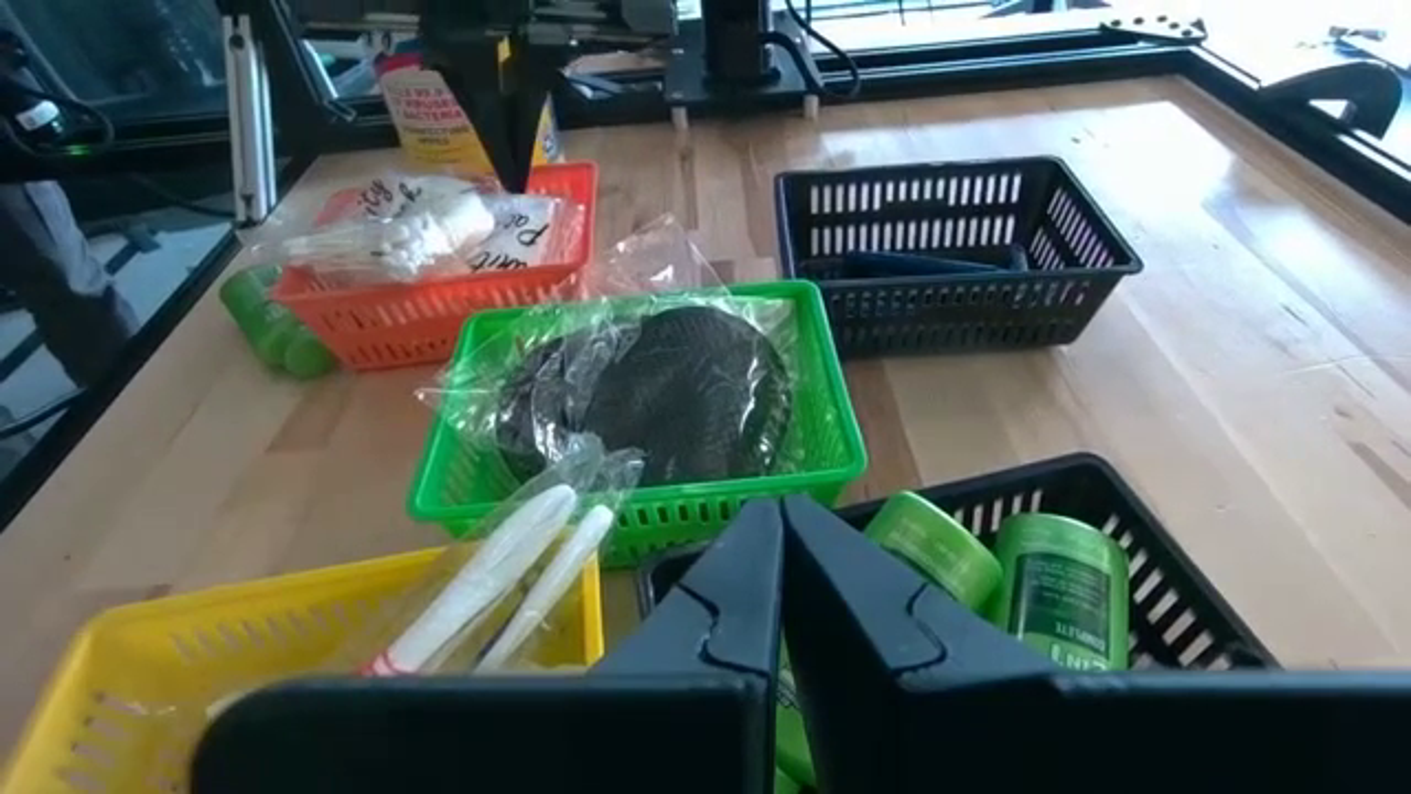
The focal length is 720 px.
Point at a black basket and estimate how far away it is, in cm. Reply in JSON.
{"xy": [957, 210], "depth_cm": 39.9}
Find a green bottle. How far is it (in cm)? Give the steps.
Pixel: (1061, 603)
Edges: (999, 592), (1127, 592)
Apparent size = 1127 - 999 = 128 px
Physical size ≈ 3.6 cm
Depth = focal length · physical size / apparent size = 720 · 3.6 / 128 = 20.2 cm
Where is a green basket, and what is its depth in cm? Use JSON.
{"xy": [673, 514], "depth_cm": 24.1}
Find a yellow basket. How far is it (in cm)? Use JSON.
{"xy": [173, 649], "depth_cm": 21.4}
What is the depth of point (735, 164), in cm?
52.6
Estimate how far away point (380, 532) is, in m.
0.300
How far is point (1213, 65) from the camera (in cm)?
55.7
